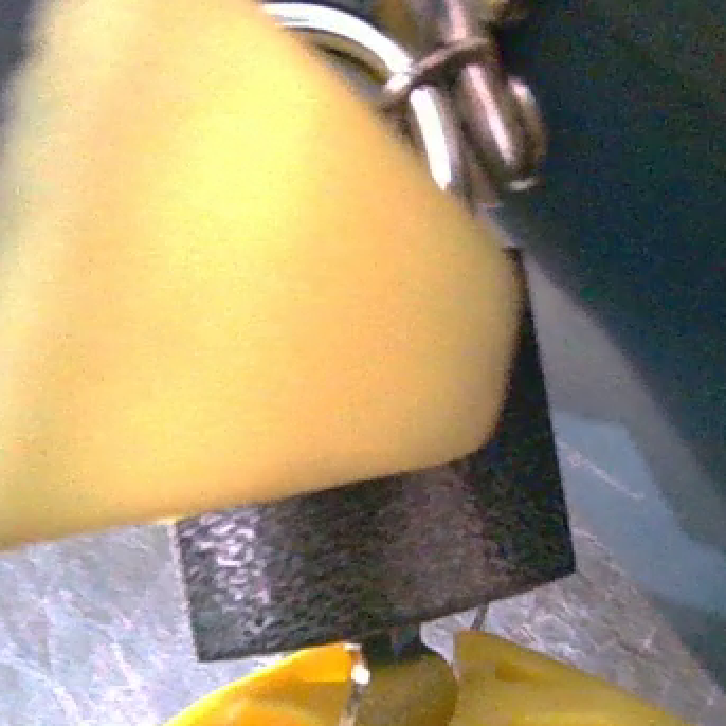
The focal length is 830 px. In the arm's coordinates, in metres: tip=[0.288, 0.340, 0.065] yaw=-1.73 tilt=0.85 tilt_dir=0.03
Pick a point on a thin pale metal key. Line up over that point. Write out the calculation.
Thin pale metal key: at (352, 695)
Spot straight below the gripper: (439, 676)
Error right in the picture ≈ -0.004 m
Error up in the picture ≈ -0.003 m
Picture right, in the arm's axes = (cos(yaw), sin(yaw)) = (cos(-1.73), sin(-1.73)) = (-0.159, -0.987)
Picture up, in the arm's axes = (-sin(yaw), cos(yaw)) = (0.987, -0.159)
Move = error right × picture right + error up × picture up = -0.004 × (-0.159, -0.987) + (-0.003) × (0.987, -0.159) = (-0.002, 0.004) m
New position = tip + move = (0.288, 0.340) + (-0.002, 0.004) = (0.286, 0.344) m
Length of the move = √((-0.002)² + 0.004²) = 0.004 m
Lined up already (within 0.02 m)? 0.004 < 0.02, so yes
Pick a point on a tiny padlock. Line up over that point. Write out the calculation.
Tiny padlock: at (386, 532)
Spot straight below the gripper: (439, 676)
Error right in the picture ≈ 0.003 m
Error up in the picture ≈ 0.010 m
Picture right, in the arm's axes = (cos(yaw), sin(yaw)) = (cos(-1.73), sin(-1.73)) = (-0.159, -0.987)
Picture up, in the arm's axes = (-sin(yaw), cos(yaw)) = (0.987, -0.159)
Move = error right × picture right + error up × picture up = 0.003 × (-0.159, -0.987) + 0.010 × (0.987, -0.159) = (0.009, -0.005) m
New position = tip + move = (0.288, 0.340) + (0.009, -0.005) = (0.297, 0.335) m
Length of the move = √(0.009² + (-0.005)²) = 0.010 m
Lined up already (within 0.02 m)? 0.010 < 0.02, so yes
